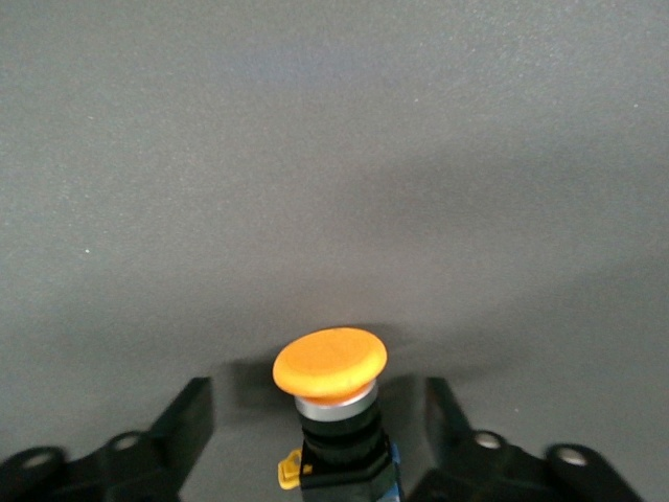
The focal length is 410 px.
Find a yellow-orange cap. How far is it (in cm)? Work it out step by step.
Location: (326, 366)
Edges: (276, 384), (383, 348)
Apparent size = sqrt((383 - 276)**2 + (384 - 348)**2) = 113 px
True size ~ 3.8 cm
Depth = focal length * true size / apparent size = 410 * 3.8 / 113 = 13.8 cm
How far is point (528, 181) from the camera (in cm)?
14.7
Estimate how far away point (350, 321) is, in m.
0.16
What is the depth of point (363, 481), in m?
0.14
